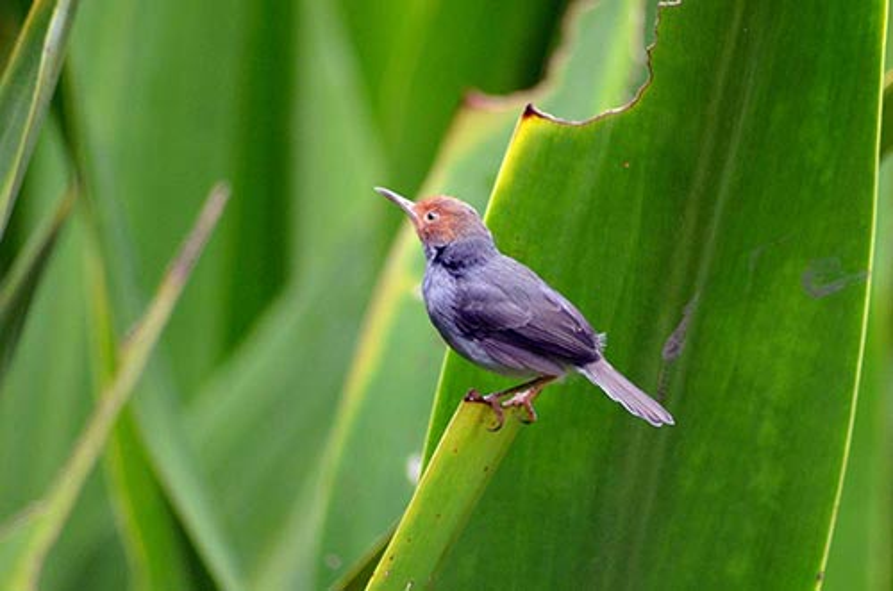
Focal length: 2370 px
- the bird @ <508, 313> measured length: 11.0 centimeters
- the bird @ <508, 313> measured width: 4.1 centimeters
- the bird @ <508, 313> distance to camera: 69.7 centimeters
